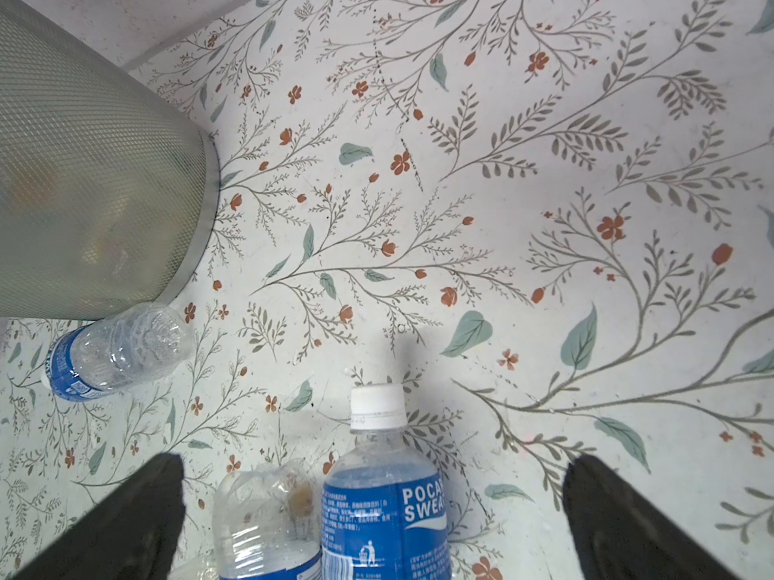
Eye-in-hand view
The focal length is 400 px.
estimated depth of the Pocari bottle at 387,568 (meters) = 0.178
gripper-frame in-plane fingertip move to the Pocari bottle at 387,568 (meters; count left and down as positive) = -0.004, 0.110
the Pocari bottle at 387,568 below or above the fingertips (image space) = below
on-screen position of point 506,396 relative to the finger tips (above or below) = above
